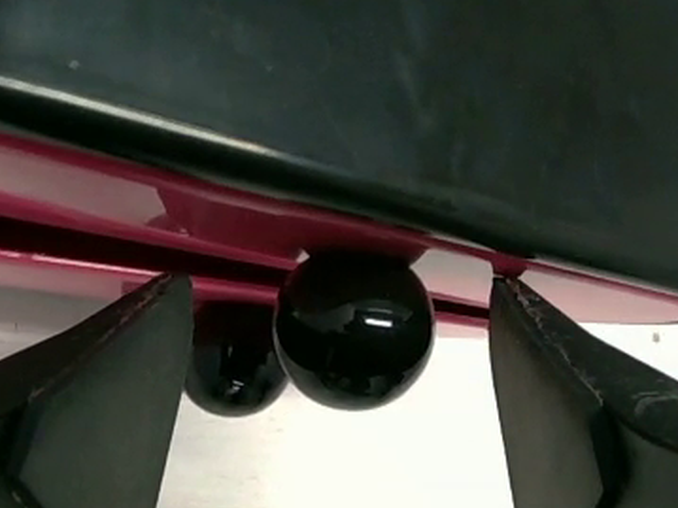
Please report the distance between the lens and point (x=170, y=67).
Approximately 3.7 inches

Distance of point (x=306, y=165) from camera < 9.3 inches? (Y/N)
Y

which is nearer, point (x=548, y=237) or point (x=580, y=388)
Point (x=580, y=388)

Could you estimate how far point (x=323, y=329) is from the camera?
Approximately 5.1 inches

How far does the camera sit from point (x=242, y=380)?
Approximately 7.0 inches

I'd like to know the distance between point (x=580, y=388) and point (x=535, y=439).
Approximately 0.9 inches

